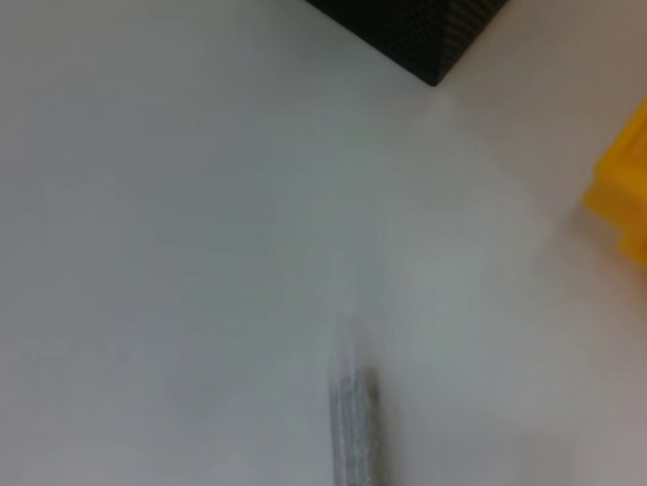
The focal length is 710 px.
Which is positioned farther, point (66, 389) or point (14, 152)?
point (14, 152)

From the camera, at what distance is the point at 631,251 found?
0.566 ft

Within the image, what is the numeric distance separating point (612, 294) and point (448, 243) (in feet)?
0.158

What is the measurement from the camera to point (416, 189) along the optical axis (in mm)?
216

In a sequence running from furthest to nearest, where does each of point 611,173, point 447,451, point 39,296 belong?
1. point 39,296
2. point 447,451
3. point 611,173

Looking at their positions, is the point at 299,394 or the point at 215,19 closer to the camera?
the point at 299,394

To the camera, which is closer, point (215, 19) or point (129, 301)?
point (129, 301)

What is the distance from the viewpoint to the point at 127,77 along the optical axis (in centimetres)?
23.4

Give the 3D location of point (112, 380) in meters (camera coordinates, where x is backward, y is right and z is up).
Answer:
(-0.208, -0.061, -0.040)

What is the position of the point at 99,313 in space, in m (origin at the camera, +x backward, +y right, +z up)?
(-0.214, -0.066, -0.021)

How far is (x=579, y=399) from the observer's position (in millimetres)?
196

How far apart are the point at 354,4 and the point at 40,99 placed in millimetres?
105

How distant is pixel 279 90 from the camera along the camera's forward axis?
228 mm

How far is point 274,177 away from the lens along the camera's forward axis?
0.221 m

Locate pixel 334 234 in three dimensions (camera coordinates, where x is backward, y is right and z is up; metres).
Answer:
(-0.214, 0.003, 0.003)

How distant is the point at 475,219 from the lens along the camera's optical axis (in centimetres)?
21.2

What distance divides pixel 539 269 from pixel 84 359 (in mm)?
135

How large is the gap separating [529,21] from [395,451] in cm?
13.9

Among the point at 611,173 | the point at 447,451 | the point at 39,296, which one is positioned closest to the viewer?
the point at 611,173

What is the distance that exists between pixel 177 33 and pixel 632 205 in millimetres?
152

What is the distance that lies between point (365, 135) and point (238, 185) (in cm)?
4.2

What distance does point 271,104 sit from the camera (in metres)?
0.227

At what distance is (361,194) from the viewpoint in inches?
8.54
